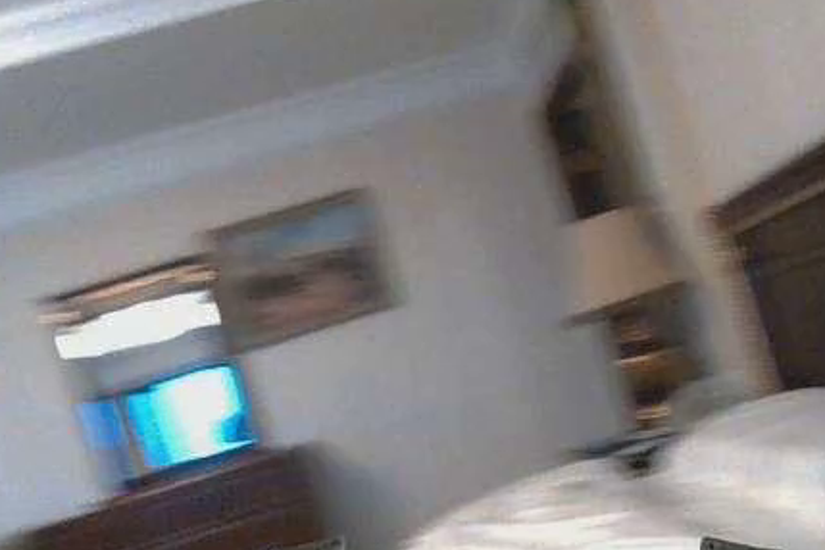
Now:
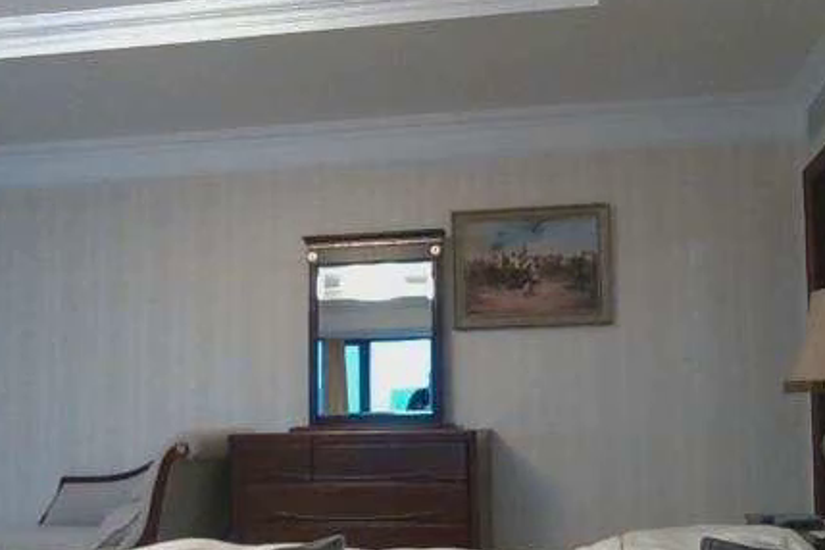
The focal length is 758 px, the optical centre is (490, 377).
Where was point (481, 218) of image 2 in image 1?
[240, 231]
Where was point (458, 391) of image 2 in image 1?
[266, 412]
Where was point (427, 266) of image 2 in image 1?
[206, 292]
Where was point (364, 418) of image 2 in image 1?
[172, 470]
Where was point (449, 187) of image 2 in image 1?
[195, 207]
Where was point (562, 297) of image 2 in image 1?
[344, 290]
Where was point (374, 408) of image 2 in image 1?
[180, 456]
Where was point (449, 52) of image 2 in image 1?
[149, 68]
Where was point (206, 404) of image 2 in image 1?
out of view
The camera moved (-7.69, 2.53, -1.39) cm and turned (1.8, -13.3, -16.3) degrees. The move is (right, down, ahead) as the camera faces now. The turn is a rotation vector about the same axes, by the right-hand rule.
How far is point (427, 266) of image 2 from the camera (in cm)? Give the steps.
Same point in image 1: (206, 292)
Lens distortion: small
Without the rotation = (206, 292) rotated by (-1.8, 13.3, 16.3) degrees = (422, 272)
Disparity in y = 272 − 266 = 6 px, too small to triangulate
Depth by eye ≈ 380.2 cm
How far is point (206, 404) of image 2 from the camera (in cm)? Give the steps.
Same point in image 1: out of view, so can't triangulate
Depth by eye ≈ 392.8 cm
